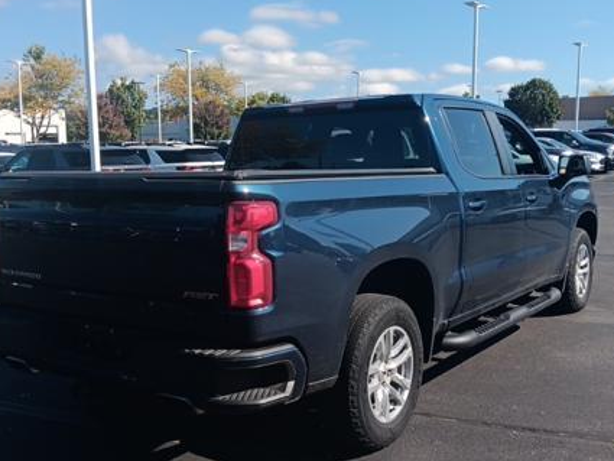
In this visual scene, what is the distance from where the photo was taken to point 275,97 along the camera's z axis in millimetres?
78333

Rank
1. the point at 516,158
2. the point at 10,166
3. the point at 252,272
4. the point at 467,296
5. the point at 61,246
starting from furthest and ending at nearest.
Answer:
the point at 10,166
the point at 516,158
the point at 467,296
the point at 61,246
the point at 252,272

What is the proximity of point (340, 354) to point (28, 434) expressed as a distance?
2181mm

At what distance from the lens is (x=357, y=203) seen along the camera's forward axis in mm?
4182

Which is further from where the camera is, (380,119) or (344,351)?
(380,119)

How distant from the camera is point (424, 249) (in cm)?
470

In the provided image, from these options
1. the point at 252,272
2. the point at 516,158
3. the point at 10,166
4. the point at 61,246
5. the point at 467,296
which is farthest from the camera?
the point at 10,166

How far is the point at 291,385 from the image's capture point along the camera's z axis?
376 centimetres

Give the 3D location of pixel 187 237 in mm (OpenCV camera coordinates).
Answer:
(-569, 34, 3662)

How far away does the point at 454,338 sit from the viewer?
5.17 meters

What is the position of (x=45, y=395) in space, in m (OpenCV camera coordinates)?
(-1.92, 1.21, 5.61)

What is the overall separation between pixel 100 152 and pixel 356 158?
11721mm

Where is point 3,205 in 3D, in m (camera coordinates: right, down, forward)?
(-1.81, -0.15, 4.58)

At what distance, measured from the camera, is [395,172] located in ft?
15.6

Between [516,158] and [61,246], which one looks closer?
[61,246]

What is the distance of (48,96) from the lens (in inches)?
2469

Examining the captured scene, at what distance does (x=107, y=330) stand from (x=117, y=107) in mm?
65594

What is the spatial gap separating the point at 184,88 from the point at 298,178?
69851mm

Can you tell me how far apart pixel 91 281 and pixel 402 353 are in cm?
184

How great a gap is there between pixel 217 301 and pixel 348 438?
129 cm

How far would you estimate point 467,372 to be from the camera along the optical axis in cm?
605

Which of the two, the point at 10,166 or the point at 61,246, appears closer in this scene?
the point at 61,246

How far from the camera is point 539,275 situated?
22.1 ft
